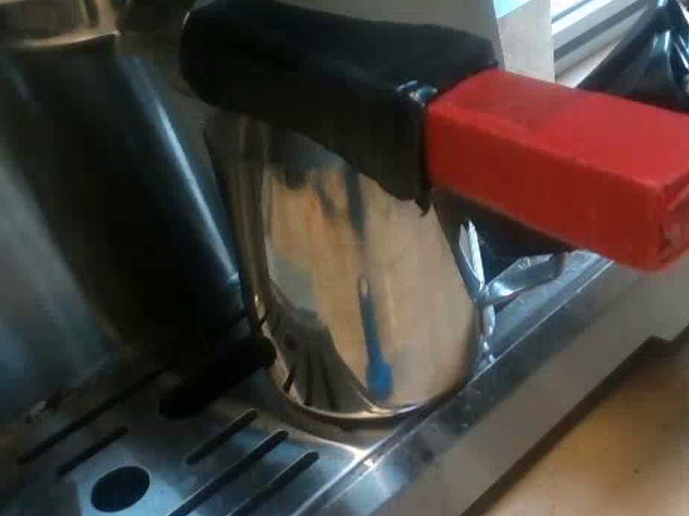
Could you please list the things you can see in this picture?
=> I can see a shiny metal pitcher, a slotted metal tray, a red block-shaped piece, a black piece joined to it, and part of a light brown surface.
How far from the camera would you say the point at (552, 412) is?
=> 31.8 cm
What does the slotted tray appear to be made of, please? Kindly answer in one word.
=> Metal
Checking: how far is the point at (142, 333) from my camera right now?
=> 33.7 cm
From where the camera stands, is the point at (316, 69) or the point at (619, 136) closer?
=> The point at (619, 136)
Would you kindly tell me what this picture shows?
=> It shows a close-up of a shiny container standing on a slotted tray, with a black and red object extending across the top of the view.
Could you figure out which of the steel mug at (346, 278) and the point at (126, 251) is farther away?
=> The point at (126, 251)
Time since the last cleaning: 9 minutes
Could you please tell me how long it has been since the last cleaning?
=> It has been 9 minutes since the last cleaning.
